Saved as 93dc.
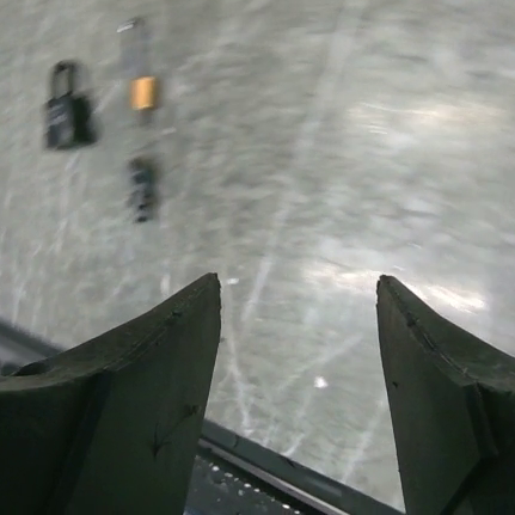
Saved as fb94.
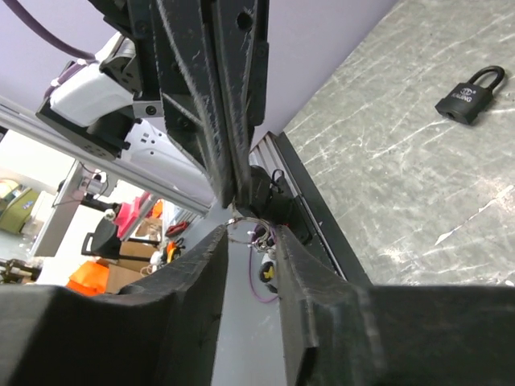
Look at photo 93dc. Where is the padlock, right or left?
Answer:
Left.
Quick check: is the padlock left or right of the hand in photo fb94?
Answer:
Right.
